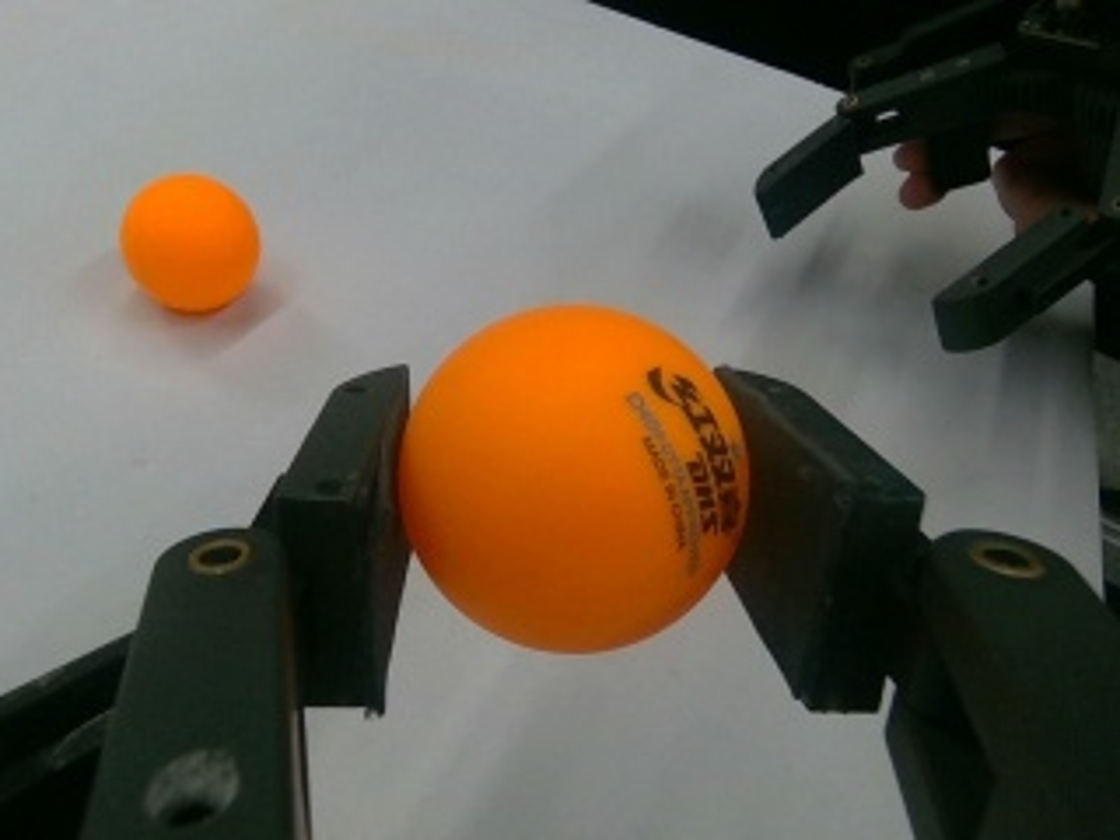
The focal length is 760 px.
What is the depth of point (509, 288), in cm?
27.2
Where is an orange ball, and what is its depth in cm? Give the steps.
Position in the image: (190, 236)
Opposite edges: (189, 176), (189, 313)
Size in the image = 313 - 176 = 137 px
Physical size ~ 4.0 cm
Depth = focal length * physical size / size in the image = 760 * 4.0 / 137 = 22.2 cm
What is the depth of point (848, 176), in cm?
26.2
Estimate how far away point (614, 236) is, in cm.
30.3
